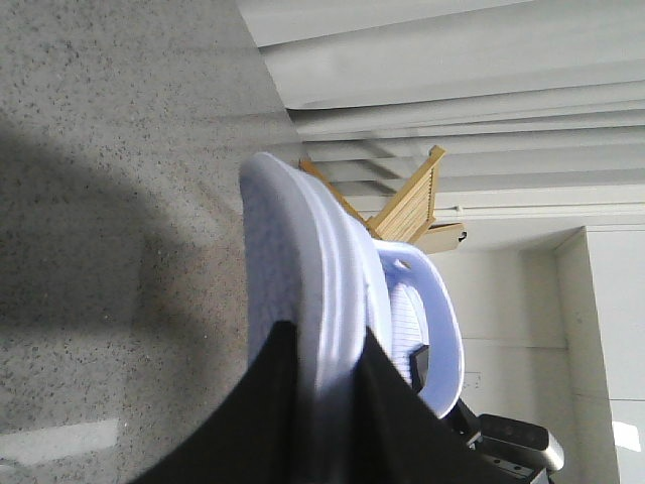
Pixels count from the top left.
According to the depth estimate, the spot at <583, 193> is 1251 mm from the camera.
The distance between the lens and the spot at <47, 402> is 284 mm.
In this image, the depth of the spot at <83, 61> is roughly 322 mm.
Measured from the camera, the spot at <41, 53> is 285 mm away.
